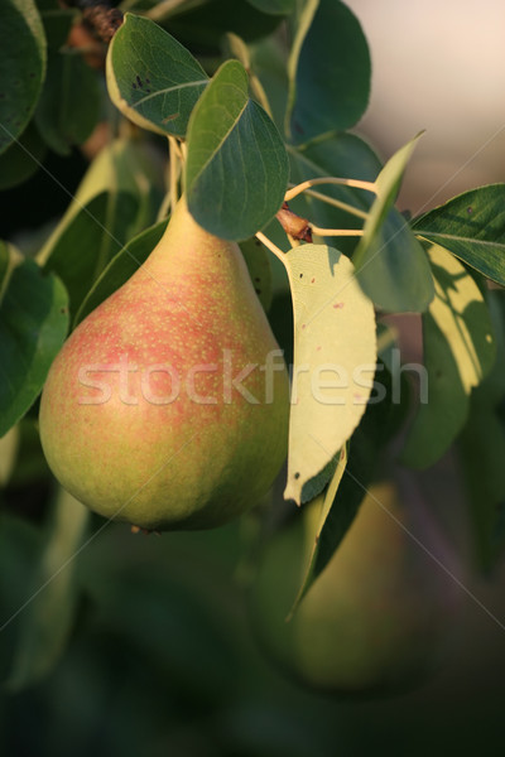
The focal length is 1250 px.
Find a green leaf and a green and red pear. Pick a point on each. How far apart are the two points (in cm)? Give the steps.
Green leaf: pixel (325, 363), depth: about 33.0 cm
Green and red pear: pixel (172, 390), depth: about 35.5 cm
Gap in the image plane: about 4.2 cm
Depth gap = 35.5 - 33.0 = 2.5 cm
Straight-line distance = sqrt(gap in the image plane^2 + depth gap^2) = sqrt(4.2^2 + 2.5^2) = 4.9 cm
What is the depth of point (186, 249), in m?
0.385
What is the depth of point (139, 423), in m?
0.355
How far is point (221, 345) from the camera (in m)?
0.366
